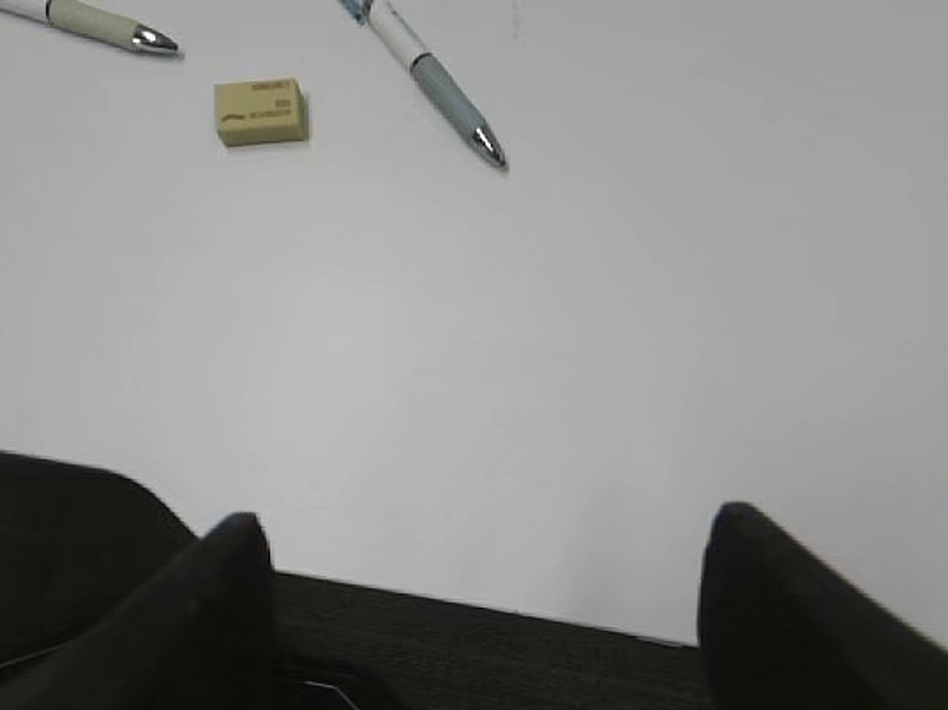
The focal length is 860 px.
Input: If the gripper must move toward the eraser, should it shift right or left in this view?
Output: left
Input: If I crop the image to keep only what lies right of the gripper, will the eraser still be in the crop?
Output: no
